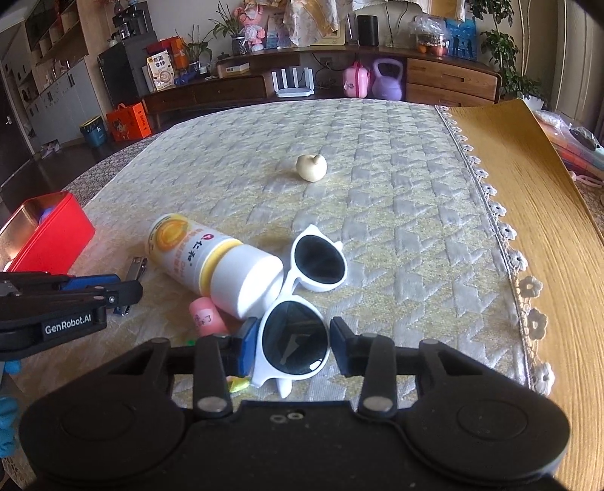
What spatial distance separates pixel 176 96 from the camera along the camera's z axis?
1.727m

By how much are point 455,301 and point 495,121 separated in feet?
1.327

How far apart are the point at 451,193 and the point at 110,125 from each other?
9.130 feet

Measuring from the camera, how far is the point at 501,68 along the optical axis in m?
0.958

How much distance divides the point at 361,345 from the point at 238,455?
6.4 cm

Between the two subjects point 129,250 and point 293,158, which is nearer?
point 129,250

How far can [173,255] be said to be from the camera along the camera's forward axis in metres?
0.174

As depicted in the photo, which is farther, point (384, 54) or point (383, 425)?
point (384, 54)

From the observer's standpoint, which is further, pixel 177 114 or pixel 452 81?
pixel 177 114

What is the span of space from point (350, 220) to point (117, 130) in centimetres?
263.5

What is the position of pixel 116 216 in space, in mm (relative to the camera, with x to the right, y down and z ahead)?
(-223, -52, 295)

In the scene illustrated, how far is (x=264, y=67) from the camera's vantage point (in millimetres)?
1510

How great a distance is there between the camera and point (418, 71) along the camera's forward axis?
1115 mm

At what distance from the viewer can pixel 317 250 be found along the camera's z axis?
0.179m

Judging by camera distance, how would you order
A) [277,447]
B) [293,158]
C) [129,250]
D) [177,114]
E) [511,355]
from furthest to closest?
[177,114] > [293,158] > [129,250] > [511,355] > [277,447]

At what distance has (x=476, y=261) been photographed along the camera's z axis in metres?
0.190

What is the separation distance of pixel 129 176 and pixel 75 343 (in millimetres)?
284

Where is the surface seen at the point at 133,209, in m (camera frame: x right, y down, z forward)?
(-0.197, -0.058, 0.297)

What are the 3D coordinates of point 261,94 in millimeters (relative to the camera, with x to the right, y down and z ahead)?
(-223, -1031, 1561)

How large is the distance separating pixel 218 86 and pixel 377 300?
6.301 feet

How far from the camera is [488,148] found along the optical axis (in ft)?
1.030

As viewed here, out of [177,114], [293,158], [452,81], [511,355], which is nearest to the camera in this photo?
[511,355]

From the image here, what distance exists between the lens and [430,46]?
3.502 ft
